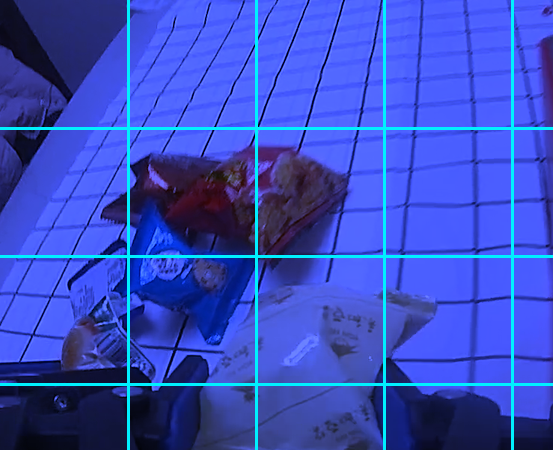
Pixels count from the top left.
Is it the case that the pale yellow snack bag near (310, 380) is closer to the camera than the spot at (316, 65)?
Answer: yep
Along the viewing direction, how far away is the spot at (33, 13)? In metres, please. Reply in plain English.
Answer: The spot at (33, 13) sits about 1.240 m away.
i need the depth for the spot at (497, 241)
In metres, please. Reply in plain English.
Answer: Close to 0.334 m.
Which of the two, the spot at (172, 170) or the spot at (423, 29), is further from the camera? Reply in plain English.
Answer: The spot at (423, 29) is deeper.
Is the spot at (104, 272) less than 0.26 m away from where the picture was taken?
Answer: nope
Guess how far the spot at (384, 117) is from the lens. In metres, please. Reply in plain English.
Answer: About 0.455 m.
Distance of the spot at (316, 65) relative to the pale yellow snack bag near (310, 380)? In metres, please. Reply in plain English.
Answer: Estimated: 0.466 m.
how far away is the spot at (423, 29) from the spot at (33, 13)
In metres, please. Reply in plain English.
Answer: I get 1.095 m.
